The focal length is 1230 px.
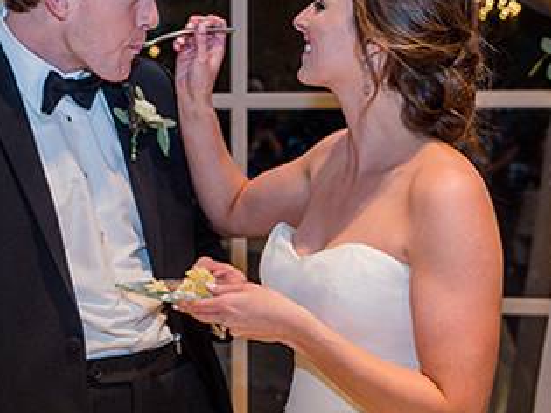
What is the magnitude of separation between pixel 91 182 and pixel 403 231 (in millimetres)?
557

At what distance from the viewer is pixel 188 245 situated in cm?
224

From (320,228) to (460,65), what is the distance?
0.35 m

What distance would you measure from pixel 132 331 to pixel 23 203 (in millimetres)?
290

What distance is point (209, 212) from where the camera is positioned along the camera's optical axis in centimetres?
234

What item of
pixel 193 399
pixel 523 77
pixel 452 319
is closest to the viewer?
pixel 452 319

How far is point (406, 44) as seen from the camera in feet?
6.39

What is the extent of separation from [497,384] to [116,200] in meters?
1.41

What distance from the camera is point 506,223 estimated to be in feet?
10.3

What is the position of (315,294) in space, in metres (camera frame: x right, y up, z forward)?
(0.06, -0.14, 1.94)

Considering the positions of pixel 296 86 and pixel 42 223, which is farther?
pixel 296 86

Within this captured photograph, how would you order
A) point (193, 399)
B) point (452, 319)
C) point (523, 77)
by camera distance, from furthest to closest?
point (523, 77)
point (193, 399)
point (452, 319)

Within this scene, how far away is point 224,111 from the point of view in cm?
314

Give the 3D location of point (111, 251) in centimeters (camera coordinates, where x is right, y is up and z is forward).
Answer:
(-28, -8, 209)

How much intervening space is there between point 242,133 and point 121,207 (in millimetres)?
1022

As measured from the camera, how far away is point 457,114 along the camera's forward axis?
6.62 ft

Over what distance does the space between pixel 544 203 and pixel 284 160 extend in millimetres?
648

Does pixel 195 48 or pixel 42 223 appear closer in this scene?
pixel 42 223

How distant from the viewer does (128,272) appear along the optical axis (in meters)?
2.10

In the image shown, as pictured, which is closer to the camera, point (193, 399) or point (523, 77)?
point (193, 399)

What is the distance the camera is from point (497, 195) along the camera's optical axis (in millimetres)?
3150

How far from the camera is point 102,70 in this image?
2.08 metres

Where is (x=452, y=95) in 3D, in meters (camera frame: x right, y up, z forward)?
(0.28, 0.18, 1.99)
